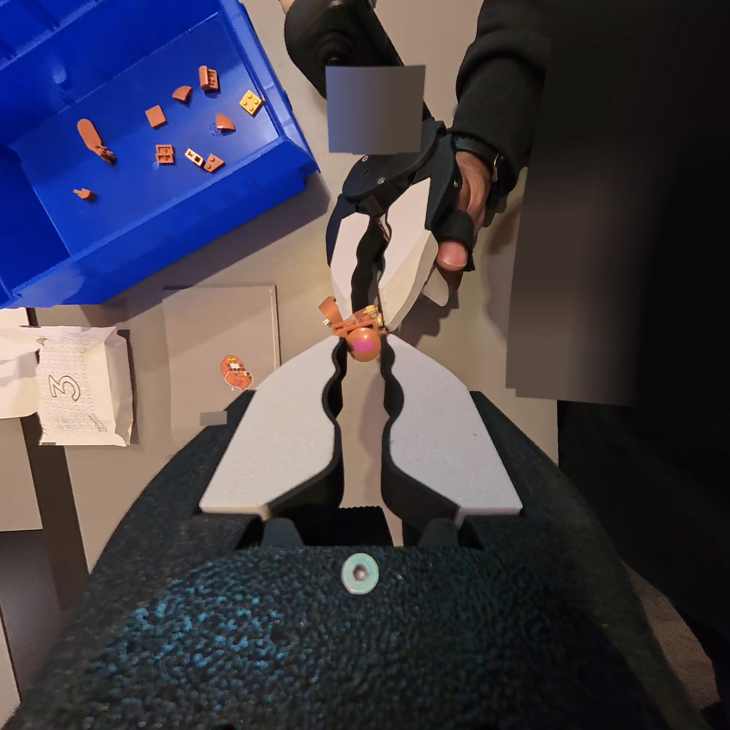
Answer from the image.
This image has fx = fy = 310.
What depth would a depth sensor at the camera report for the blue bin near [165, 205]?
22.5 centimetres

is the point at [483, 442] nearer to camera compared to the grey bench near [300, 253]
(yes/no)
yes

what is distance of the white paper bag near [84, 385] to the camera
31.9 centimetres

